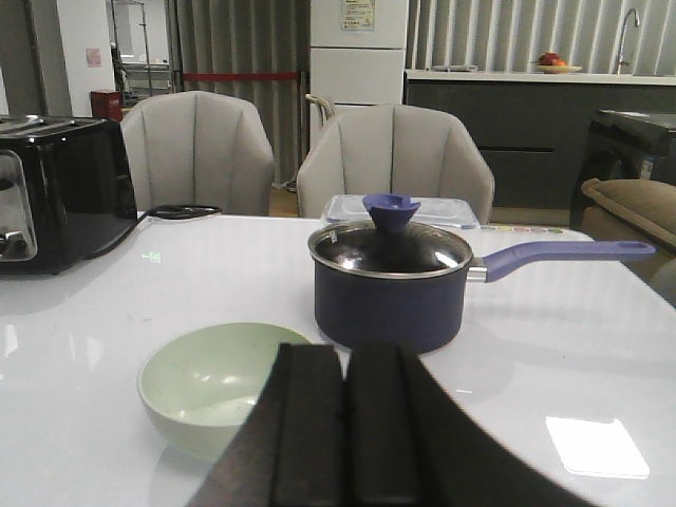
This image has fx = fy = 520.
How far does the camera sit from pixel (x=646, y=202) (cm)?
I'd say 137.8 centimetres.
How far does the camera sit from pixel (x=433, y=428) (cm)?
I'd say 8.3 centimetres.
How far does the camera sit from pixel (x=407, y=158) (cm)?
I'd say 135.0 centimetres.
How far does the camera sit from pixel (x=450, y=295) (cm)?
I'd say 50.2 centimetres.
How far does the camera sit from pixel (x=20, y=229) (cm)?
I'd say 64.1 centimetres.
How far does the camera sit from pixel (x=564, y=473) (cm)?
I'd say 37.4 centimetres.
